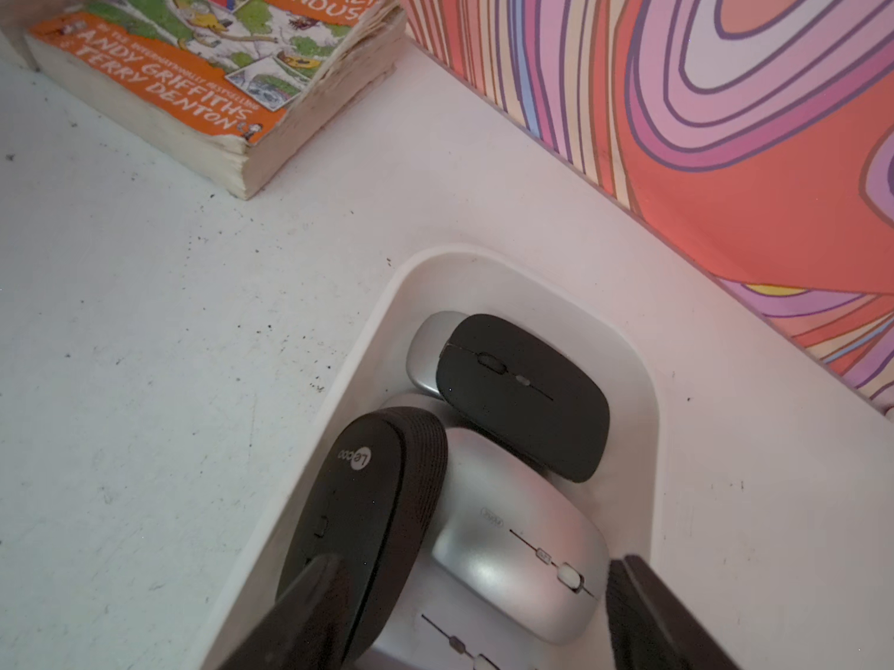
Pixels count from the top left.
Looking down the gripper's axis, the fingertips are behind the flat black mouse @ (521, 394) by 4.6 inches.
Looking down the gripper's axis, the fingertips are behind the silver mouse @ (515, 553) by 2.5 inches.
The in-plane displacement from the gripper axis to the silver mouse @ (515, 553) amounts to 0.5 inches to the right and 2.8 inches down.
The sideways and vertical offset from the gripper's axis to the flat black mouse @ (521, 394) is 0.7 inches to the right and 0.9 inches down.
